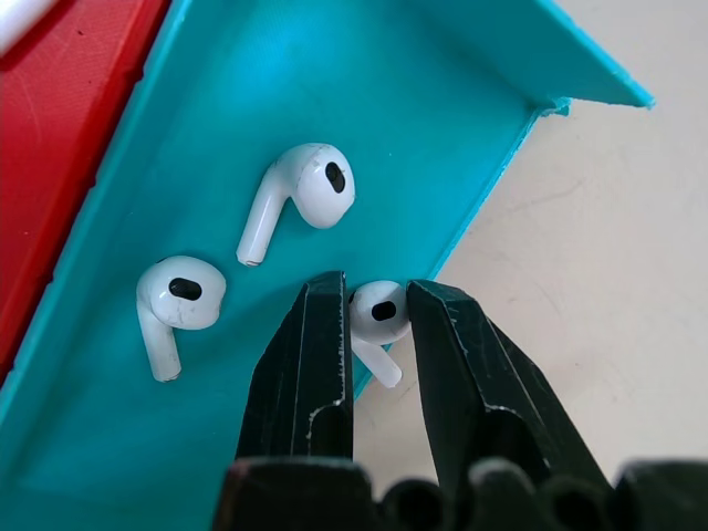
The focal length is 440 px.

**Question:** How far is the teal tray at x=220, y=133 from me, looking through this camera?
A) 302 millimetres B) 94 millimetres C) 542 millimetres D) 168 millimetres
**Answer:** B)

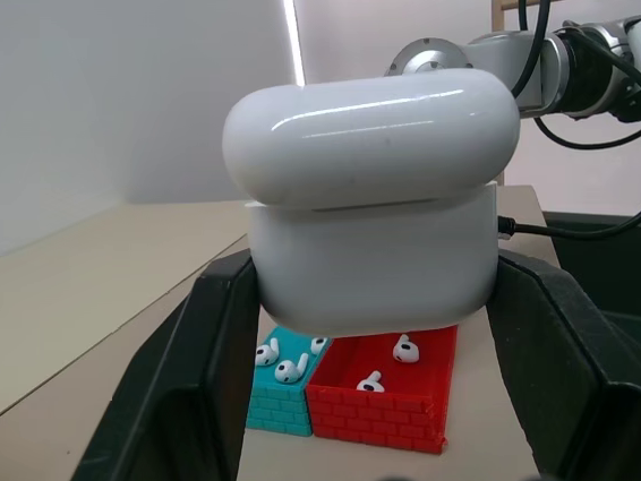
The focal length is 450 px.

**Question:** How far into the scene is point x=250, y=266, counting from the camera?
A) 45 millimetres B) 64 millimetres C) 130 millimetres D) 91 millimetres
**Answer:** D)

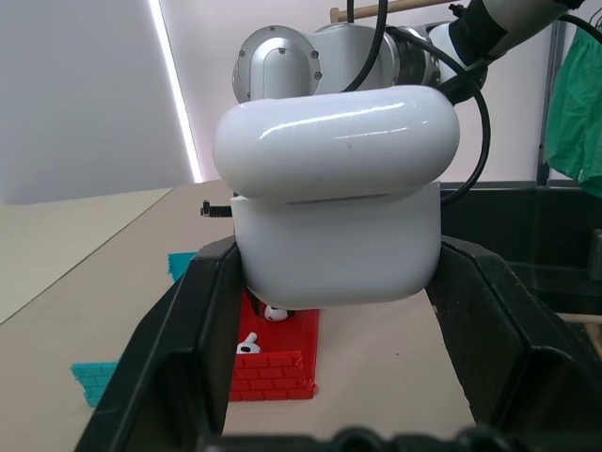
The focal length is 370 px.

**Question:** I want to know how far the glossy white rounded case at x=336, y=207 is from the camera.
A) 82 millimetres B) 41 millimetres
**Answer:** A)

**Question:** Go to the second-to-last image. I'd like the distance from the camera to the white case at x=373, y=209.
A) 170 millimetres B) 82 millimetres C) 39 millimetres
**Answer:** B)

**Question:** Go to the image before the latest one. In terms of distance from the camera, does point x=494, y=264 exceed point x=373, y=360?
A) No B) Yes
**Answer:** A)

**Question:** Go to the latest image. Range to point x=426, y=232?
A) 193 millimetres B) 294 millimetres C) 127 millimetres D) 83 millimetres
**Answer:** D)

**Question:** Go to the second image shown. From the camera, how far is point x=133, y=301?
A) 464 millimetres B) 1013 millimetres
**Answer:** A)

